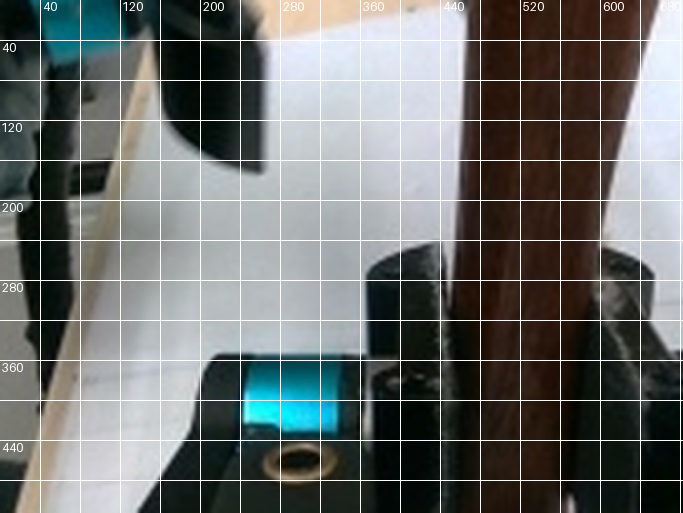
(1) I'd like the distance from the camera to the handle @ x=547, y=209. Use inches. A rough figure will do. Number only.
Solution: 3
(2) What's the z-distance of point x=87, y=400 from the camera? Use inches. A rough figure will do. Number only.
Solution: 11
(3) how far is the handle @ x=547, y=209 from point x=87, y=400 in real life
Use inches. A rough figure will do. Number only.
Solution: 9
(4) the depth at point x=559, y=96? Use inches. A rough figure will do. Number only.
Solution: 3
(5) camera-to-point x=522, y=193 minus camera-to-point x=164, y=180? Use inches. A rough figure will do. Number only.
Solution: -11
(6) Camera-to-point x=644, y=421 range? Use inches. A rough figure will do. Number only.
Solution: 3
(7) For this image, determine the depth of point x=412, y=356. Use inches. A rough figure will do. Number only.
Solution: 3
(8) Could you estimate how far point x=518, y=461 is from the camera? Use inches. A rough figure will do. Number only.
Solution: 4
